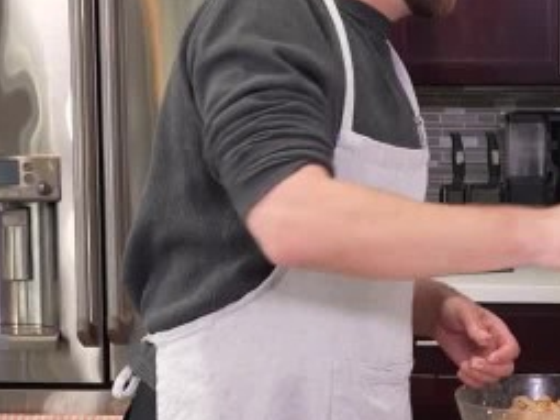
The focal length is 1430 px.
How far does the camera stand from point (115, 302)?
3.27 m

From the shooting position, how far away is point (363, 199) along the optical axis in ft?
4.59

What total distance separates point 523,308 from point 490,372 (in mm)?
1350

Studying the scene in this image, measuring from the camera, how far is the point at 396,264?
1.41m

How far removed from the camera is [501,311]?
3.14m

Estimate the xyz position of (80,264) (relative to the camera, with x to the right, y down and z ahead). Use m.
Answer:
(-0.44, 0.12, 3.24)

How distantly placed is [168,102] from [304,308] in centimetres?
28

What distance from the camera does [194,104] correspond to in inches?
62.6

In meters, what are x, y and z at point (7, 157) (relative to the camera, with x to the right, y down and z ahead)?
(-0.60, -0.12, 3.27)

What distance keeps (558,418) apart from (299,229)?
1.71 ft

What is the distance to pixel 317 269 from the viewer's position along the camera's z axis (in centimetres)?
146

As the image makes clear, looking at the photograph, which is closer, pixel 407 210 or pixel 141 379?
pixel 407 210

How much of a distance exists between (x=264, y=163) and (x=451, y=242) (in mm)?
198

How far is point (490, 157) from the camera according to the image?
3.63 meters

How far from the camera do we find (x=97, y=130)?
323 cm

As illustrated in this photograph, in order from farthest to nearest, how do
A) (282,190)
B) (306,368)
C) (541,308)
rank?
(541,308) → (306,368) → (282,190)

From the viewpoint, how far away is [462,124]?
380cm

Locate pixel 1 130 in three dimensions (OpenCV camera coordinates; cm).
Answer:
(-62, -18, 329)

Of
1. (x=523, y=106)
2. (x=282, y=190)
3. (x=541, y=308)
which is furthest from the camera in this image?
(x=523, y=106)

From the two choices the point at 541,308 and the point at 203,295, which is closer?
the point at 203,295

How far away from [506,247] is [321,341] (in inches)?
12.5

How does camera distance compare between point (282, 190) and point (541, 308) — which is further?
point (541, 308)

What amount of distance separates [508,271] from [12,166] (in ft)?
3.72
